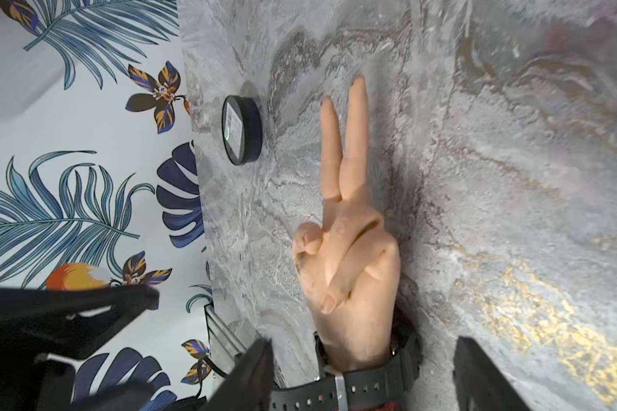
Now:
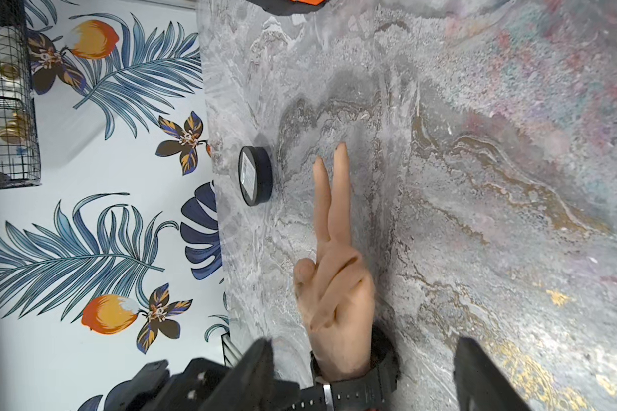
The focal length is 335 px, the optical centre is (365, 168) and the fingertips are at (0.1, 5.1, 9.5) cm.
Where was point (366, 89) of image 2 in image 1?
[390, 9]
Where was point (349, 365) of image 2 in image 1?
[366, 352]
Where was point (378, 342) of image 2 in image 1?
[397, 323]
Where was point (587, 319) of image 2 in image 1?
out of view
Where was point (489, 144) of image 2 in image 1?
[581, 66]
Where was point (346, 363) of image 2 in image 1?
[362, 349]
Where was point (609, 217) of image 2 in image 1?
out of view
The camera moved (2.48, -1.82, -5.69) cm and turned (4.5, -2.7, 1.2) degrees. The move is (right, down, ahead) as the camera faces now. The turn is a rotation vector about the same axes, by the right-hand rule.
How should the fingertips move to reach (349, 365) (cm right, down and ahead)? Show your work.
In image 1: (366, 352)
Lens distortion: small
Without the rotation = (366, 352) rotated by (-4.5, 2.7, -1.2) degrees = (387, 388)
Parallax in x = 387 - 349 = 38 px
Pixels from centre = 387 - 365 = 22 px
Depth = (focal length × move right - pixels from centre × move ahead) / parallax = (335 × 2.48 - 22 × (-5.69)) / 38 = (830.8 - (-125.18)) / 38 = 955.98 / 38 = 25.2 cm
Right of the camera ≈ -1.2 cm
Down from the camera ≈ 13.9 cm
Offset = (right, down, depth) - fingertips = (-1.2, 13.9, 25.2) - (0.1, 5.1, 9.5) = (-1.3, 8.8, 15.7) cm
Would the fingertips close on that exact spot? no
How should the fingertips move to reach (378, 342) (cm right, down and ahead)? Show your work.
In image 1: (397, 323)
Lens distortion: small
Without the rotation = (397, 323) rotated by (-4.5, 2.7, -1.2) degrees = (418, 356)
Parallax in x = 418 - 378 = 40 px
Pixels from centre = 418 - 365 = 53 px
Depth = (focal length × move right - pixels from centre × move ahead) / parallax = (335 × 2.48 - 53 × (-5.69)) / 40 = (830.8 - (-301.57)) / 40 = 1132.37 / 40 = 28.3 cm
Right of the camera ≈ 1.1 cm
Down from the camera ≈ 13.7 cm
Offset = (right, down, depth) - fingertips = (1.1, 13.7, 28.3) - (0.1, 5.1, 9.5) = (1.0, 8.6, 18.8) cm
Would the fingertips close on that exact spot? no
